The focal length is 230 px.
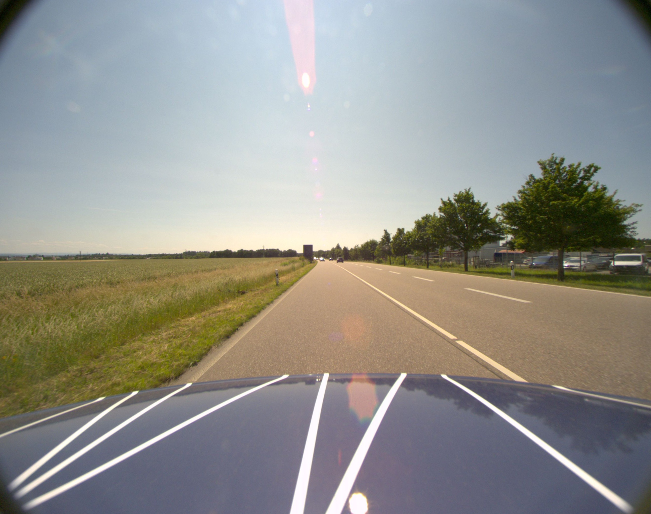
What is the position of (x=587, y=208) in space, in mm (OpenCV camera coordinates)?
(14472, -2834, 12714)

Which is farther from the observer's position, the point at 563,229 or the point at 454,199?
the point at 454,199

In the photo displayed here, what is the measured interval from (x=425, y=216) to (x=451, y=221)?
9549 millimetres

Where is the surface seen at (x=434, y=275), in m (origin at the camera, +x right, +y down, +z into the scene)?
(8.12, 1.20, 17.16)

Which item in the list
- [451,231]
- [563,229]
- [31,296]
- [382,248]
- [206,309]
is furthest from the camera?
[382,248]

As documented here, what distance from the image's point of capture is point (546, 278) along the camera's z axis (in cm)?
1877

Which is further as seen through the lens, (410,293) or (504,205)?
(504,205)

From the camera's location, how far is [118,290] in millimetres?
11877

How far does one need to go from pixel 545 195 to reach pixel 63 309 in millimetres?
24602

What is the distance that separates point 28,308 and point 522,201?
2502cm

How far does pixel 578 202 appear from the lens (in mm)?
13383

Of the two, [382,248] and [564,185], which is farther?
[382,248]

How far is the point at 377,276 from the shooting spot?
17745 millimetres

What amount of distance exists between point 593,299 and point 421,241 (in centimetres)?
2938

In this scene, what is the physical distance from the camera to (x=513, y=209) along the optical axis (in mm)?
15564

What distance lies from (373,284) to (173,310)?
9623mm

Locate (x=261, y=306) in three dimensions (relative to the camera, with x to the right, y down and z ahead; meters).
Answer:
(-2.20, 1.58, 7.68)

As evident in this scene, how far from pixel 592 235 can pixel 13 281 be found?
37631 mm

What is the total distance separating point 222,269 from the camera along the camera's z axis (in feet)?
82.1

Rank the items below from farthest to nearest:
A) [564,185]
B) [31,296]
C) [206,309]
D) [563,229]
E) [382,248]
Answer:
[382,248] > [563,229] > [564,185] > [31,296] > [206,309]

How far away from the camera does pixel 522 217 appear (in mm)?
14676

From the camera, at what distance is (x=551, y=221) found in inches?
620

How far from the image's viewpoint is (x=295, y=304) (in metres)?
8.27
